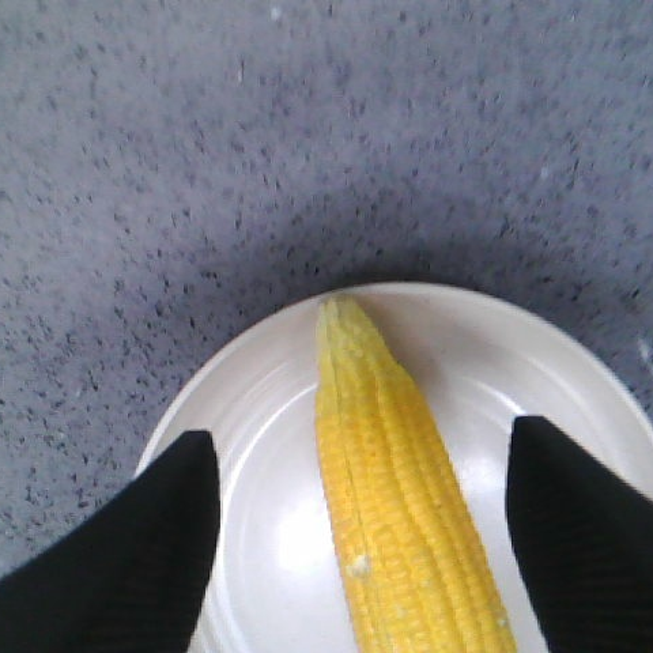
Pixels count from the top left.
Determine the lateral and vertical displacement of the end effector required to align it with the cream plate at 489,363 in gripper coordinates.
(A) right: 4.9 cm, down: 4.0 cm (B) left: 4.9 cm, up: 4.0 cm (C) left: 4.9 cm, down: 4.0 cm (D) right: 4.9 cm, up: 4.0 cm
A
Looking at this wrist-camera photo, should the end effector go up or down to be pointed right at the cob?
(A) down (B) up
A
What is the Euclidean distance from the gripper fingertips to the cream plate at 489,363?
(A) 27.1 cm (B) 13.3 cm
B
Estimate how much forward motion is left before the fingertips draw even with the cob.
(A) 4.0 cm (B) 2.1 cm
A
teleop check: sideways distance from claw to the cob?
right: 1.7 cm
